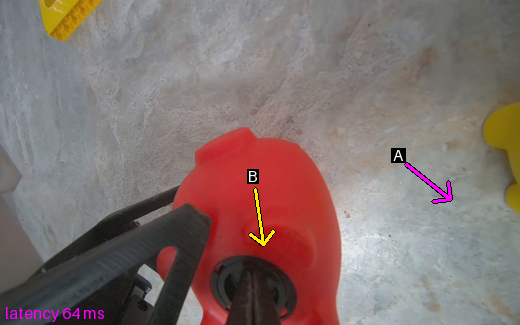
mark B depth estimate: 77mm
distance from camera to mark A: 141mm
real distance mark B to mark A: 163mm
